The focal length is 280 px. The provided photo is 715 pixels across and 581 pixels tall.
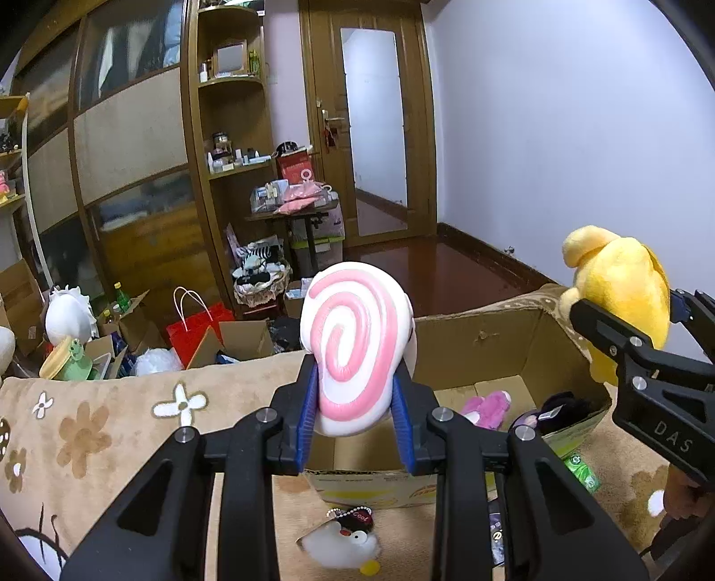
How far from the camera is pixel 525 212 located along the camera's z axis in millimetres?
1247

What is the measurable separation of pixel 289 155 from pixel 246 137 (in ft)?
1.01

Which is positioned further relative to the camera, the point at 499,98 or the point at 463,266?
the point at 463,266

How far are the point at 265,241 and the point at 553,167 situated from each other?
1.52m

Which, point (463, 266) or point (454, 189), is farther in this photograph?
point (454, 189)

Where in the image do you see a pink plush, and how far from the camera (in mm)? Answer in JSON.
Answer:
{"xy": [485, 405], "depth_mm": 221}

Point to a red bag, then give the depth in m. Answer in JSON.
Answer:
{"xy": [199, 329], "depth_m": 0.737}

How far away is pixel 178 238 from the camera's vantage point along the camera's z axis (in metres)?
1.11

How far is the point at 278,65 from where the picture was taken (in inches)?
49.10

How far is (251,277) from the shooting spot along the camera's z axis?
1152mm

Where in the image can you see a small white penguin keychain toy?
(341, 544)

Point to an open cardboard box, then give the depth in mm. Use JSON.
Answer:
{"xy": [483, 339], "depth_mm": 265}

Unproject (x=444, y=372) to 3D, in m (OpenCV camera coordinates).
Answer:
(0.102, 0.090, 0.288)

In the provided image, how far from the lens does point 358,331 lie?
0.11 meters

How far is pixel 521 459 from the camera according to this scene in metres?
0.05

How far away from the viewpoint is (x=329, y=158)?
5.352ft

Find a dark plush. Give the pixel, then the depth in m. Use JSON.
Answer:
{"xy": [560, 409], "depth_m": 0.139}

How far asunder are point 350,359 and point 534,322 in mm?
249

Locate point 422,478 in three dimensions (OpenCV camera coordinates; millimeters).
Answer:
(45, 120, 145)

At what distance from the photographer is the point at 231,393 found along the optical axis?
32.7cm

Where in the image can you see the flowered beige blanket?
(89, 429)

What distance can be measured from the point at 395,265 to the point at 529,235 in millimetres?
852

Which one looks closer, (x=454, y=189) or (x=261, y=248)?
(x=261, y=248)
